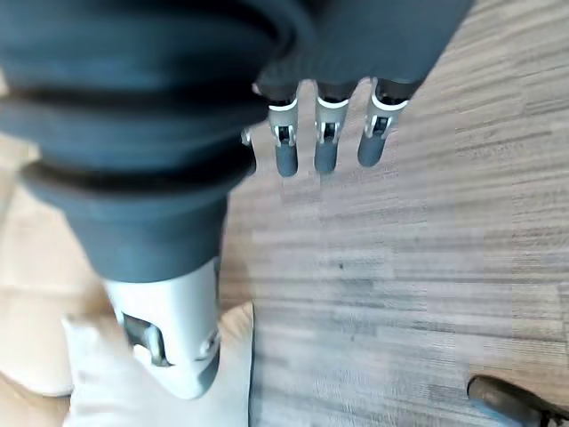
Camera distance of pixel <548, 65>, in cm? Return JSON. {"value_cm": 56.6}
In this image, is pixel <420, 263> over 100 centimeters away from the camera? Return JSON. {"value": false}
How far off is pixel <333, 254> from whoever took this picture, in cm? Return JSON. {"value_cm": 72.7}
Does the camera see pixel <140, 101> from a shorter distance than pixel <375, 342>? Return JSON. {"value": true}
I'm checking: pixel <550, 87> further than 100 centimeters from the camera? Return JSON. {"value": false}
how far is pixel <420, 263> from pixel <550, 87> in real life
I need it in cm. Return JSON. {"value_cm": 43.7}
